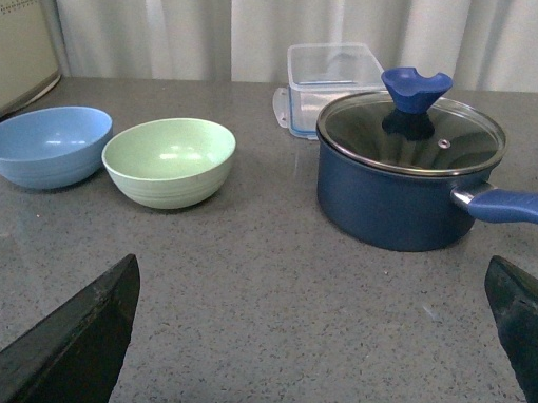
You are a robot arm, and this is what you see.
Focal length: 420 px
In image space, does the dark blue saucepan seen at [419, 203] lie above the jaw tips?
yes
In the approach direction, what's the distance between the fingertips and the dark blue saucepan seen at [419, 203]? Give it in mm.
213
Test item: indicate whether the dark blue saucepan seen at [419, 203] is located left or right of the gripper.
right
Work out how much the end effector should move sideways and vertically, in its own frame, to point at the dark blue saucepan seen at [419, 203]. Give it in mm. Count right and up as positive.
[115, -127]
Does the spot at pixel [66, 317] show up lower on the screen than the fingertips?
yes
